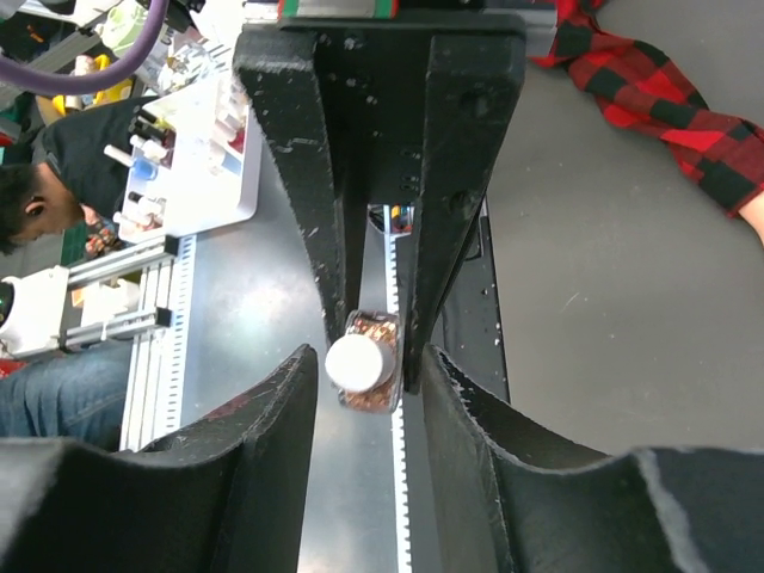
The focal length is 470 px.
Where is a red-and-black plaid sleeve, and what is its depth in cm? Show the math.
Location: (642, 94)
Endpoints: (632, 129), (679, 72)
Size in the image = √((679 - 632)² + (129 - 72)²) = 74 px
Actual size ≈ 7.1 cm
Depth = focal length · actual size / size in the image = 470 · 7.1 / 74 = 45.1 cm
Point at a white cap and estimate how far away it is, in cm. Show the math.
Location: (359, 363)
Endpoints: (347, 389), (370, 338)
Size in the image = √((370 - 347)² + (389 - 338)²) = 56 px
Actual size ≈ 1.5 cm
Depth = focal length · actual size / size in the image = 470 · 1.5 / 56 = 12.6 cm
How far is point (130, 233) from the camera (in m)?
0.770
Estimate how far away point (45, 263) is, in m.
2.518
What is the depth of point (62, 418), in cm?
85.3
